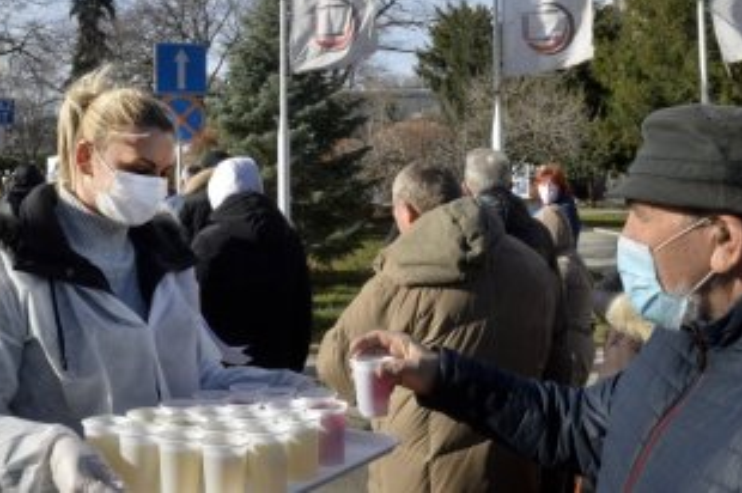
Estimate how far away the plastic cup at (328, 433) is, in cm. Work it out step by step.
Opposite edges: (323, 400), (338, 464)
Physical size ≈ 16.0 cm
Apparent size = √((338 - 323)² + (464 - 400)²) = 66 px
Focal length ≈ 1110 px
Distance from the camera = focal length × physical size / apparent size = 1110 × 16.0 / 66 = 269.1 cm
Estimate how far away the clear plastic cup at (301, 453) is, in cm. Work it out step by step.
Opposite edges: (293, 416), (306, 480)
Physical size ≈ 14.5 cm
Apparent size = √((306 - 293)² + (480 - 416)²) = 65 px
Distance from the camera = focal length × physical size / apparent size = 1110 × 14.5 / 65 = 247.6 cm
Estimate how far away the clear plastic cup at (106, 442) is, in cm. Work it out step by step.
Opposite edges: (110, 415), (120, 476)
Physical size ≈ 13.1 cm
Apparent size = √((120 - 110)² + (476 - 415)²) = 62 px
Distance from the camera = focal length × physical size / apparent size = 1110 × 13.1 / 62 = 234.5 cm
